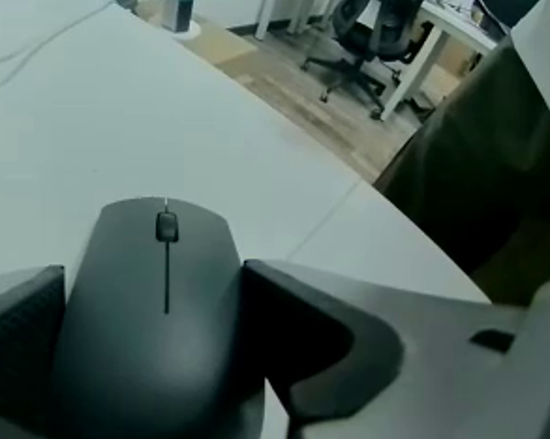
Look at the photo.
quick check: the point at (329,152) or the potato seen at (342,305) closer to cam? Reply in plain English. No potato in view, so I can't say.
Locate a white desk and estimate the distance from the camera (cm). (42,122), 11.9cm
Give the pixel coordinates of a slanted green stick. I can't tell, because I don't see any slanted green stick.
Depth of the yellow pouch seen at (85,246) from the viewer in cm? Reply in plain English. I don't see a yellow pouch.
At which pixel can you see a computer mouse, and how far away, in cm? (164,338), 7.8cm
